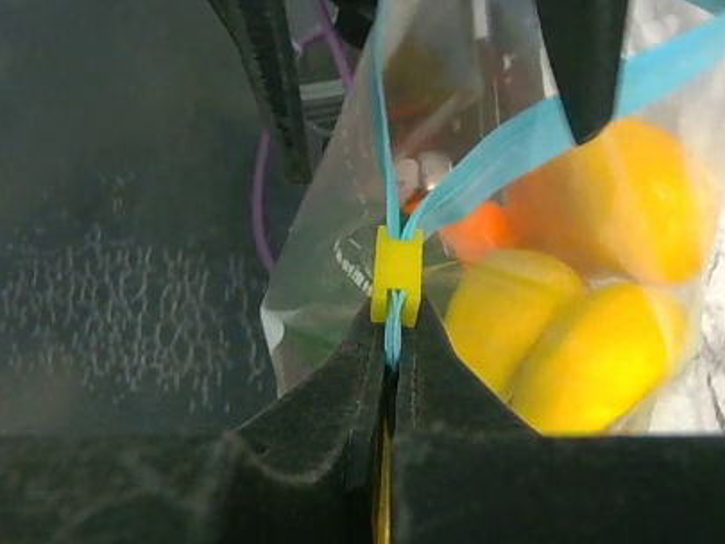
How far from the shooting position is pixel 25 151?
1.937 ft

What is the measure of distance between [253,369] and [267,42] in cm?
38.5

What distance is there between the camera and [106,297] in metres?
0.527

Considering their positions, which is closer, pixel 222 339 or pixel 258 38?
pixel 258 38

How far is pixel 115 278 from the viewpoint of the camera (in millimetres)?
528

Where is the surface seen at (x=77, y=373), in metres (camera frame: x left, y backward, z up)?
(0.198, -0.519, -0.070)

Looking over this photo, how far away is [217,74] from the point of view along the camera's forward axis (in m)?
0.542

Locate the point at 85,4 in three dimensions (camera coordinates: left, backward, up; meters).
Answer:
(0.238, -0.611, 0.231)

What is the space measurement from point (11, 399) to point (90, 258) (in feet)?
0.369

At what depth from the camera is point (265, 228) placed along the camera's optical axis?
19.40 inches

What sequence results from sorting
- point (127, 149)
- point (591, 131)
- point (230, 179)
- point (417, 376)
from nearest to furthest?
point (417, 376)
point (591, 131)
point (230, 179)
point (127, 149)

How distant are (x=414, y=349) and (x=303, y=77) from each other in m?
0.440

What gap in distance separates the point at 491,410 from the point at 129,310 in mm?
467

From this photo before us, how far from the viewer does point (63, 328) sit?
53.3cm

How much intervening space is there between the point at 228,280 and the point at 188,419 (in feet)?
0.311

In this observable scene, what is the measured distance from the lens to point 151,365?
0.499m

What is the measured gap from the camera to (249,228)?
0.499 metres

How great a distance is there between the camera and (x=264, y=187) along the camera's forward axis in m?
0.501

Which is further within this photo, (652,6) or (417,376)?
(652,6)

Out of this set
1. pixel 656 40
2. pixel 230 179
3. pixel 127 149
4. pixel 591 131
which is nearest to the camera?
pixel 591 131

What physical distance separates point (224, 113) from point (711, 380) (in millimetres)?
379

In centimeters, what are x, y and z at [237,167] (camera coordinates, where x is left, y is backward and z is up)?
(9.0, -51.5, 7.6)

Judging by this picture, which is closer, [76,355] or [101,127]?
[76,355]
